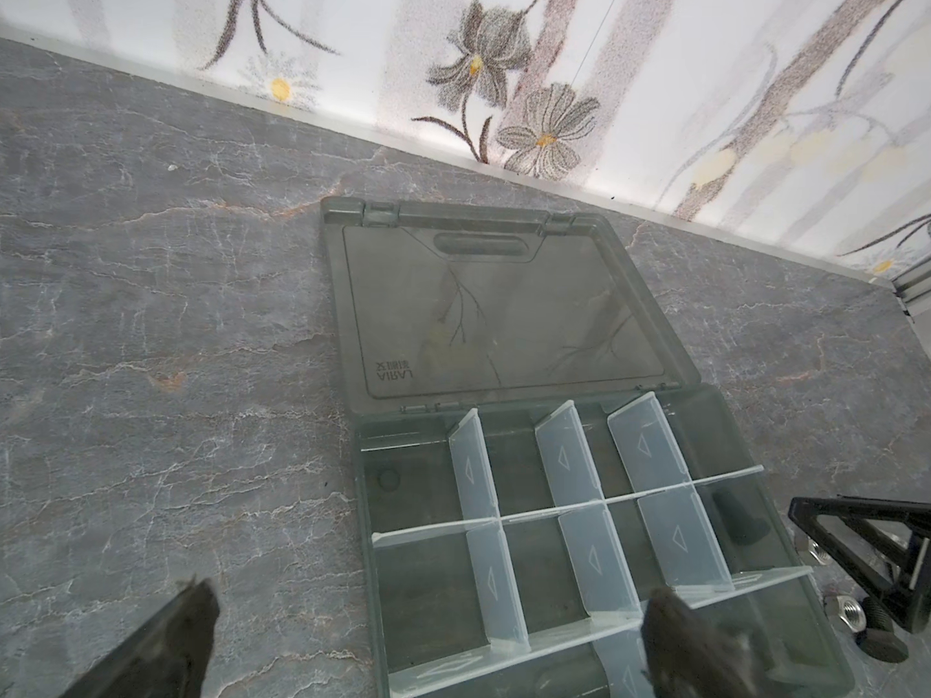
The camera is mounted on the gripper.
claw tip to the cells seen at (418, 593) distance:
19.4 cm.
